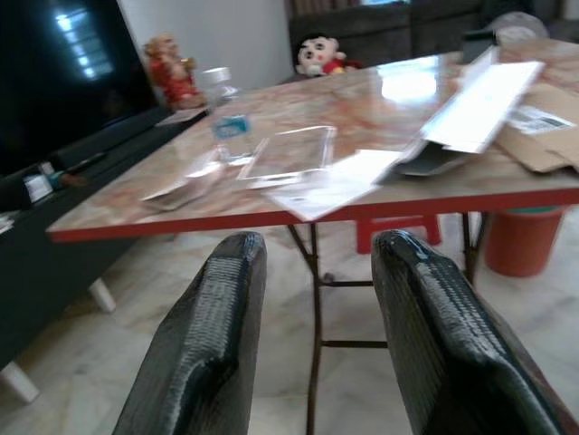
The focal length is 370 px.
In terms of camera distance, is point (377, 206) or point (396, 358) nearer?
point (396, 358)

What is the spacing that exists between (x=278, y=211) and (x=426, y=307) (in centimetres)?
33.5

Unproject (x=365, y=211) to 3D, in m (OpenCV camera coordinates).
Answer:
(0.075, -0.007, 0.375)

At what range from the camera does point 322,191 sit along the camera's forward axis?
0.400 m

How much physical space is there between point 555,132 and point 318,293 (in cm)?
68.0

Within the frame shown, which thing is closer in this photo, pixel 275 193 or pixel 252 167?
pixel 275 193

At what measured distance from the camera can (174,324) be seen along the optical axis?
61mm

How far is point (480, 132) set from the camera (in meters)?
0.358

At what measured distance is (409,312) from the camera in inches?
2.81

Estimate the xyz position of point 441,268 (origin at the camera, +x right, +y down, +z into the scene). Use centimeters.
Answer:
(2.9, 1.0, 7.2)

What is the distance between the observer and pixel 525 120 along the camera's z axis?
17.13 inches

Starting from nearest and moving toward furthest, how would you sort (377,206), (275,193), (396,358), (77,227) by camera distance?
(396,358) < (377,206) < (275,193) < (77,227)

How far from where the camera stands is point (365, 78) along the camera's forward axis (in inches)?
36.64

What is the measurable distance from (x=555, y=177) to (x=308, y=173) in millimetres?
249

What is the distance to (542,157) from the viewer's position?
1.152 feet

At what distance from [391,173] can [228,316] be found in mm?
360

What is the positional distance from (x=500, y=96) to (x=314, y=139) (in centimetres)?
24.8

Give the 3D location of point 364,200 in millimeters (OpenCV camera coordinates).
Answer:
(72, -18, 371)

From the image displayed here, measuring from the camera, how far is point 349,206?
14.74 inches

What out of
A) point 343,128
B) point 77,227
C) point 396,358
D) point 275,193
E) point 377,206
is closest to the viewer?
point 396,358

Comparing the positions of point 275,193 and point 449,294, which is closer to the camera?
point 449,294

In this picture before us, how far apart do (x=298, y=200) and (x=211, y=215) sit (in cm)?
10.5

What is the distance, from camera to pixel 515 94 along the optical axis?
1.387ft
